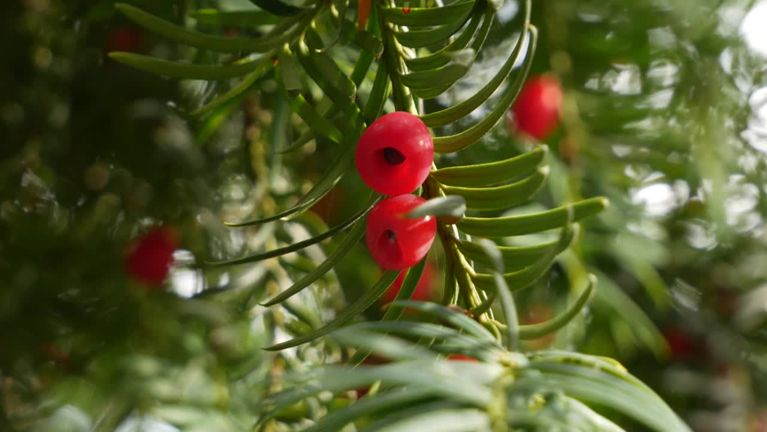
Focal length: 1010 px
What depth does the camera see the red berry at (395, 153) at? I'd estimate 5.0 in.
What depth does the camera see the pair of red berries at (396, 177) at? I'd estimate 5.0 in.
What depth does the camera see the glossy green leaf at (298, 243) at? I'd estimate 5.1 in.
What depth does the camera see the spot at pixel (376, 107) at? I'd estimate 5.4 in.
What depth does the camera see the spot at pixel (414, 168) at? I'd estimate 5.0 in.
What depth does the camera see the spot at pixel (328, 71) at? I'd estimate 5.4 in.
